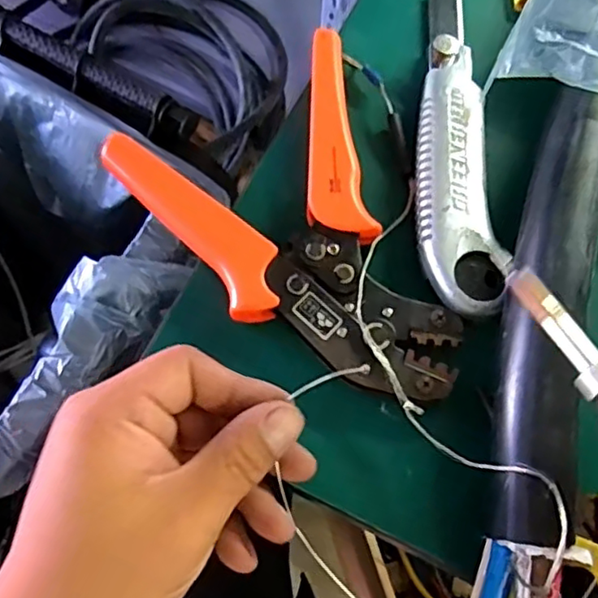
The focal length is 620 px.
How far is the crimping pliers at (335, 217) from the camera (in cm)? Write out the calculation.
Opposite edges: (313, 37), (463, 335)
Real span parallel to the image plane ≈ 15.2 cm
Apparent span = √((463 − 313)² + (335 − 37)²) = 334 px
Depth = focal length × real span / apparent span = 620 × 15.2 / 334 = 28.2 cm
